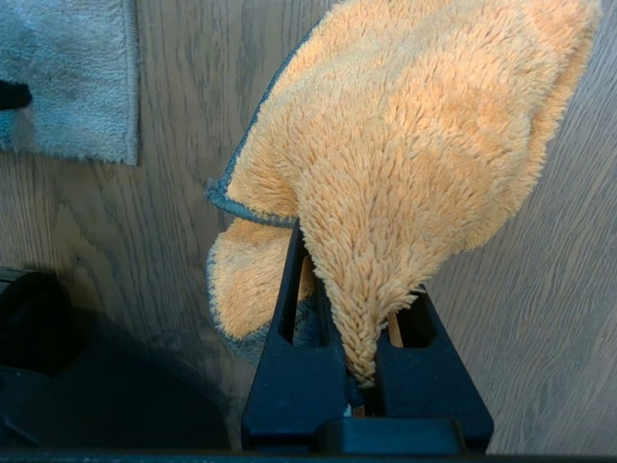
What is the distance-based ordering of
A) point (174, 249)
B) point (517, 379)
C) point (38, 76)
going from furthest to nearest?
point (517, 379) > point (174, 249) > point (38, 76)

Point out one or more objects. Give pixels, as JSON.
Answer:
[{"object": "cloth", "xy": [411, 148]}]

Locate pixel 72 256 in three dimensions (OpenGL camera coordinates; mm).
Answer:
(-276, -28, -475)

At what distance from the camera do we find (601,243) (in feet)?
1.417

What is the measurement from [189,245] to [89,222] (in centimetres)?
11.5

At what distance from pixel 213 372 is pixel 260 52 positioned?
392mm

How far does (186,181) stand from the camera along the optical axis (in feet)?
1.407

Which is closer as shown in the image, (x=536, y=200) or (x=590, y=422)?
(x=536, y=200)

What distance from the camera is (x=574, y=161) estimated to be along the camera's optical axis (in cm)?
39.8

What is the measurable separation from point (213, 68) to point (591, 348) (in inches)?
20.95

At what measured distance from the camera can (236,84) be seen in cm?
38.6

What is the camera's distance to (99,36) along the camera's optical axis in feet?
1.183

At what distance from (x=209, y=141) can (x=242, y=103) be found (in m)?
0.052

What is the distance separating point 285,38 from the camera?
0.367 meters

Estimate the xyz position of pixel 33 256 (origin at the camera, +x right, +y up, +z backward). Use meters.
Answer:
(-0.324, -0.030, -0.478)

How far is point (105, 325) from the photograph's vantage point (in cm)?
51.5

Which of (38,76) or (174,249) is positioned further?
(174,249)

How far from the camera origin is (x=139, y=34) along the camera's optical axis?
372 mm
